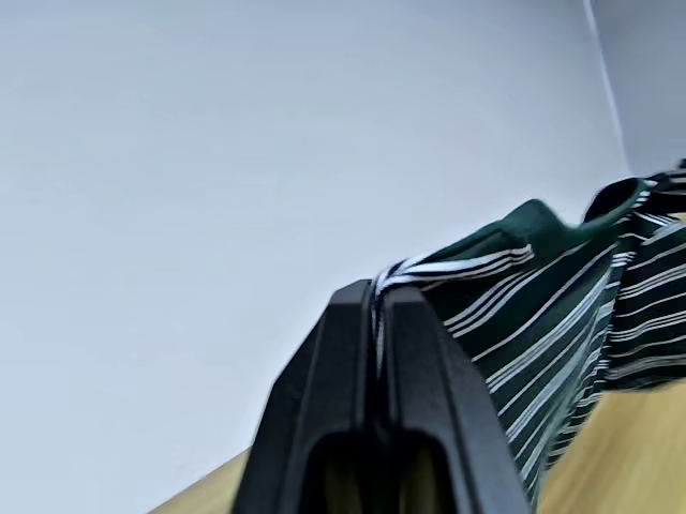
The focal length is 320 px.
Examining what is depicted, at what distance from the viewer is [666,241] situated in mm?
170

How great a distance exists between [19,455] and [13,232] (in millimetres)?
366

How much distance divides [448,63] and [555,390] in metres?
1.007

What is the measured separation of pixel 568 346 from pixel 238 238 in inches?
25.19

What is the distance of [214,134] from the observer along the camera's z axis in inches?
25.51

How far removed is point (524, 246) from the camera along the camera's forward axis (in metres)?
0.109

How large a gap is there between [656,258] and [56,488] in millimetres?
847

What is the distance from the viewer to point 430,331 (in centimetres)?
6.6

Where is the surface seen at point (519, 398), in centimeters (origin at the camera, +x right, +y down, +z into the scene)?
(7.2, 5.4, 14.1)

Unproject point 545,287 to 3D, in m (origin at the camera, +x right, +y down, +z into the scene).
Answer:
(0.075, 0.005, 0.127)

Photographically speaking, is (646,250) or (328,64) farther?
(328,64)

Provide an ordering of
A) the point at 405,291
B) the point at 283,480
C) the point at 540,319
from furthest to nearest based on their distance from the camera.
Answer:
1. the point at 540,319
2. the point at 405,291
3. the point at 283,480

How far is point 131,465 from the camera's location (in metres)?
0.597

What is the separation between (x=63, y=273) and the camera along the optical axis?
54.8 cm

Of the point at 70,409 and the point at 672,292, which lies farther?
the point at 70,409

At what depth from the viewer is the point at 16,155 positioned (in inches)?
19.68

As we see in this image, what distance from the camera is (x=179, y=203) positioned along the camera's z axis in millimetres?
630

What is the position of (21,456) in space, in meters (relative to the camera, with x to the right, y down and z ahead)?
(-0.545, 0.302, 0.521)

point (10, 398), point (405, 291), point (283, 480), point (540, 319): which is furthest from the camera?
point (10, 398)

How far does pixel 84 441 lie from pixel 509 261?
752mm

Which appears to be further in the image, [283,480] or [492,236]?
[492,236]

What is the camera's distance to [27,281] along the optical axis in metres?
0.524

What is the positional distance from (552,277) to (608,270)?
0.172 feet
